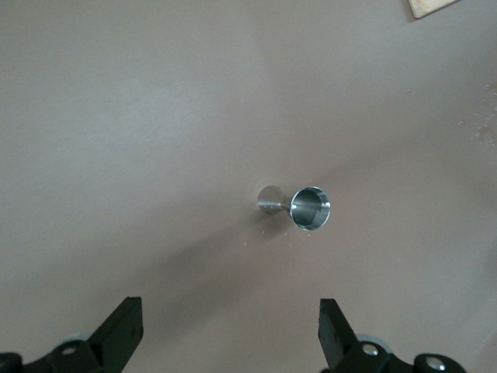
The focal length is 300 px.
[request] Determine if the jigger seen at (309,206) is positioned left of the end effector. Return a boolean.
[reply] False
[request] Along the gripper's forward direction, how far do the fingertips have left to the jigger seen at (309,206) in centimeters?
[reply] 17.8cm.
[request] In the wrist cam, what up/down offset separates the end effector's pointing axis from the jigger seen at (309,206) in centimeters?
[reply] Up 2.8cm.
